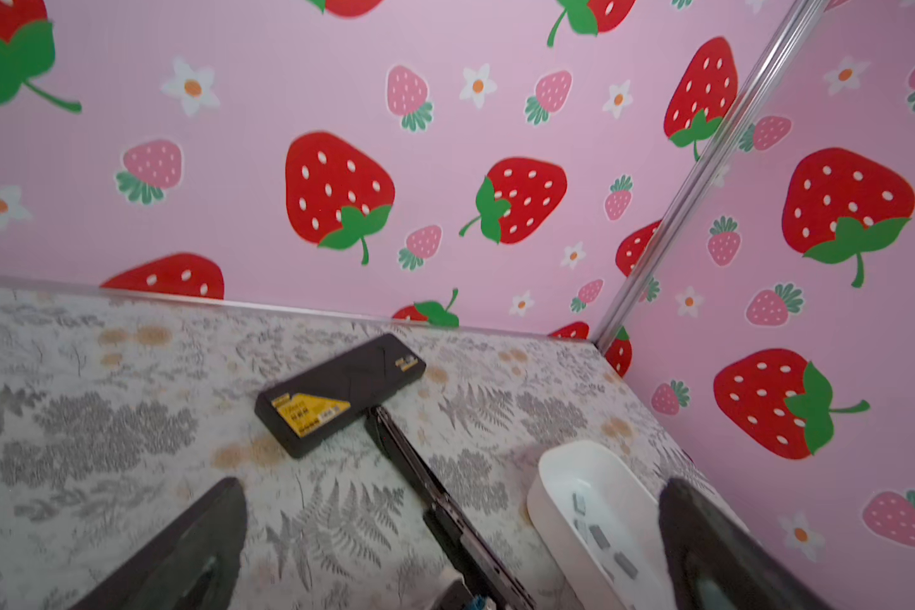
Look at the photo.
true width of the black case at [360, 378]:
9.0 cm
